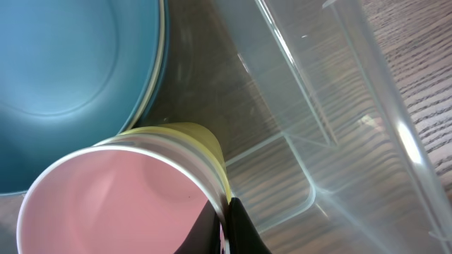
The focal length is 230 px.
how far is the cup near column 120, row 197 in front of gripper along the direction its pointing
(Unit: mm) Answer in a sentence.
The approach depth from the fingertips to the cup near column 120, row 197 is about 30 millimeters.
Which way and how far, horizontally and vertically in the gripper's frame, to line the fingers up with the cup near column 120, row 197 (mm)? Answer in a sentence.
The sideways and vertical offset from the gripper's axis to the cup near column 120, row 197 is 60 millimeters left and 23 millimeters down.
